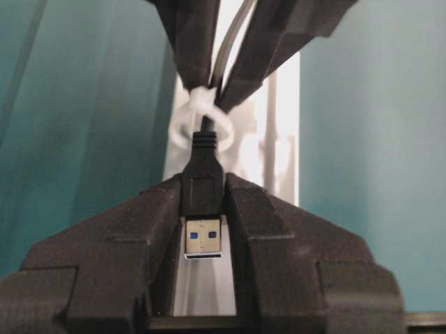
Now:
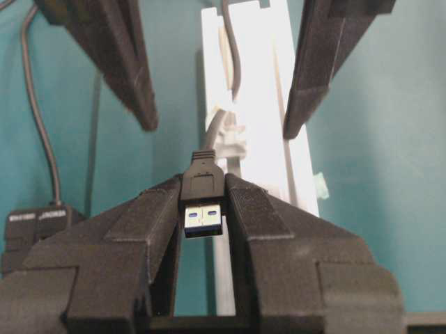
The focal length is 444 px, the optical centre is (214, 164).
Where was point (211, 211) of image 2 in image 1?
moved
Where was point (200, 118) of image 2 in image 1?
[162, 106]
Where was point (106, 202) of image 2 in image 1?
[10, 191]
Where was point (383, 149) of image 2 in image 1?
[382, 199]
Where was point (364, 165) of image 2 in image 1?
[356, 214]
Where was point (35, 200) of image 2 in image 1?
out of view
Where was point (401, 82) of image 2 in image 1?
[415, 121]
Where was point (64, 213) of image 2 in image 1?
out of view
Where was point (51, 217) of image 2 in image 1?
out of view
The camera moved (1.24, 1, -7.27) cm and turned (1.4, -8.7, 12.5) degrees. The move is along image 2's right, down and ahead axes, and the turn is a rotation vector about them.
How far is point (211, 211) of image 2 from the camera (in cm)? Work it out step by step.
In image 1: it moved, so can't triangulate
Depth by eye ≈ 14.9 cm
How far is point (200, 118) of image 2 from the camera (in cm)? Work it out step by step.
In image 1: (162, 106)
Lens distortion: small
Without the rotation = (162, 106) rotated by (-1.4, 8.7, -12.5) degrees = (219, 123)
Disparity in x = 219 - 200 = 19 px
Pixels from centre = 219 - 214 = 5 px
Depth = (focal length * move right - pixels from centre * move ahead) / disparity = (444 * 1.24 - 5 * (-7.27)) / 19 = (550.56 - (-36.35)) / 19 = 586.91 / 19 = 30.9 cm
